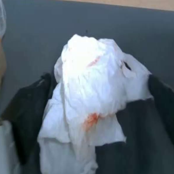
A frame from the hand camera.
Report the depth value at the crumpled white tissue at <90, 93>. Answer in a sentence.
The crumpled white tissue at <90, 93> appears at a camera distance of 10.5 centimetres.
Give me the depth of pixel <63, 80>. Answer in a sentence.
Pixel <63, 80> appears at a camera distance of 10.7 centimetres.
How far from the camera would you say pixel <13, 88> is? Answer in a sentence.
The camera's distance to pixel <13, 88> comes out to 12.1 centimetres.
Tell me the distance from the viewpoint to pixel <72, 5>. Answer in a sentence.
The z-distance from the camera to pixel <72, 5> is 19.9 centimetres.
What distance separates pixel <47, 8> from the camera? Answer in a sentence.
Seen from the camera, pixel <47, 8> lies at a depth of 18.7 centimetres.
